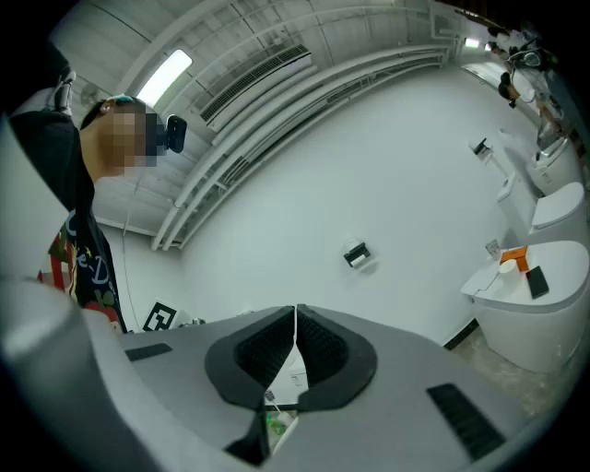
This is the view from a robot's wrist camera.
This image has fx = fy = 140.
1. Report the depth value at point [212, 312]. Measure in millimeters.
around 1447 millimeters
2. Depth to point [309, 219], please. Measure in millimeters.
around 1205 millimeters
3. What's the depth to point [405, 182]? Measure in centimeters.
around 92.5 centimeters
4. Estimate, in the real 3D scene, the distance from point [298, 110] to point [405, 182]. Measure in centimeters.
around 129.4 centimeters
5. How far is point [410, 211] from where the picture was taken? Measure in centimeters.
around 87.1 centimeters
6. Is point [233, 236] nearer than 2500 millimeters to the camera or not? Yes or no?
yes
